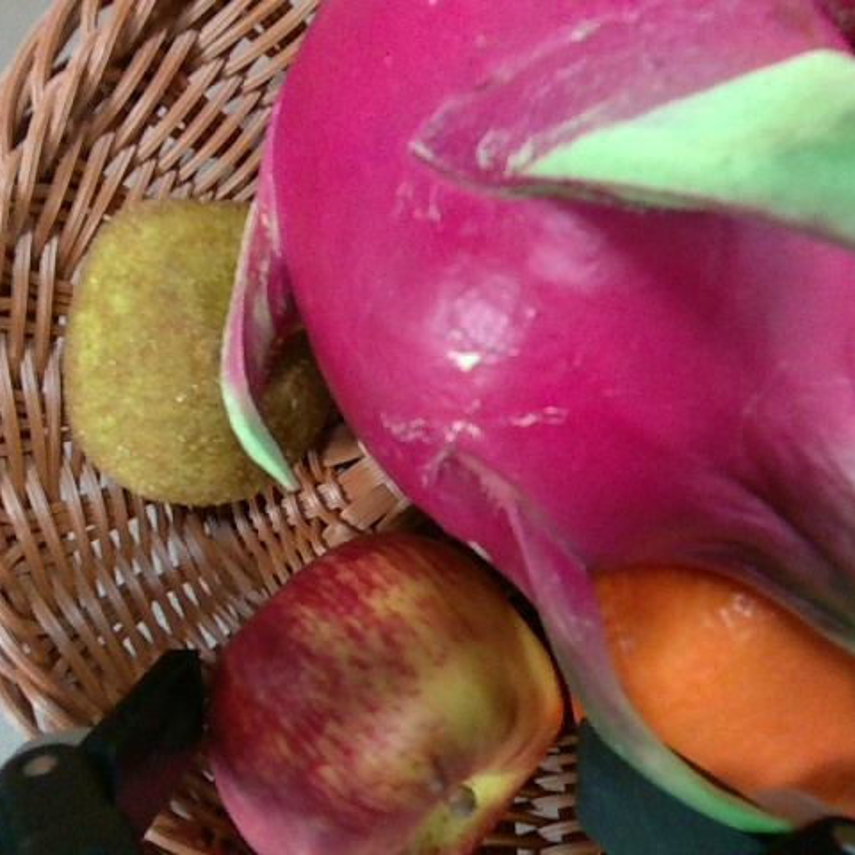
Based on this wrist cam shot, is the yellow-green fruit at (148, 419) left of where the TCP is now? yes
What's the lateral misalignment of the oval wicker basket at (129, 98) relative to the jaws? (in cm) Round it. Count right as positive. -6
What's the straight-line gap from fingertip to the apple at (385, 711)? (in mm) 47
